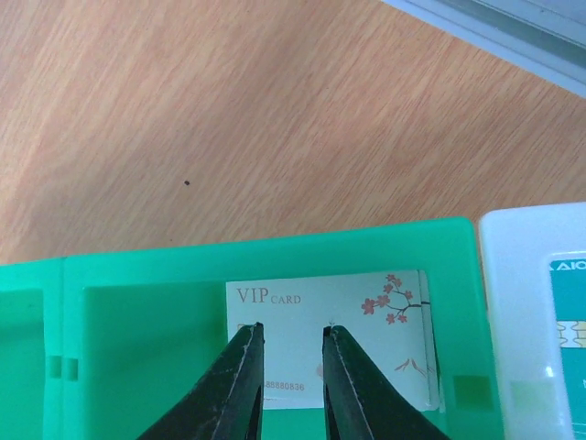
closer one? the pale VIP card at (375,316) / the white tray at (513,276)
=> The white tray
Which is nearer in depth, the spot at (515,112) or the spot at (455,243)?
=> The spot at (455,243)
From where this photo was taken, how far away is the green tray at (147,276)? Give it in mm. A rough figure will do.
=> 103 mm
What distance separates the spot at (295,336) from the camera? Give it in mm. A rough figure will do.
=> 152 mm
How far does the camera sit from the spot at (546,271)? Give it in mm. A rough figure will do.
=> 67 mm
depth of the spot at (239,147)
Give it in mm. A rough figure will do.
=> 187 mm
